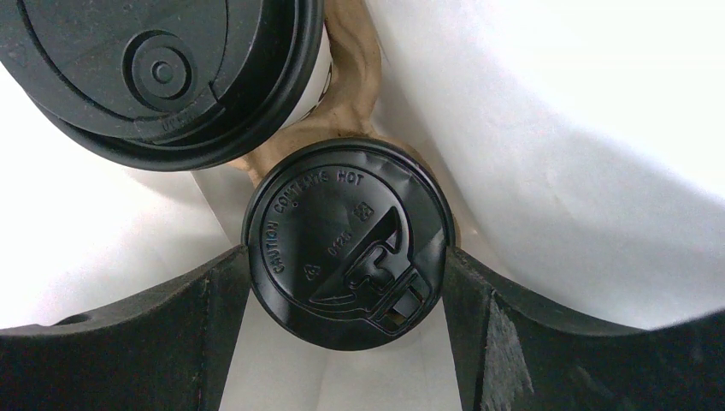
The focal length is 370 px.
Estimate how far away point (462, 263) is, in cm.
12.1
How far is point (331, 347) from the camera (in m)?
0.150
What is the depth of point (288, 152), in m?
0.146
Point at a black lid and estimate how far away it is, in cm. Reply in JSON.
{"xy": [348, 237], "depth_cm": 14.1}
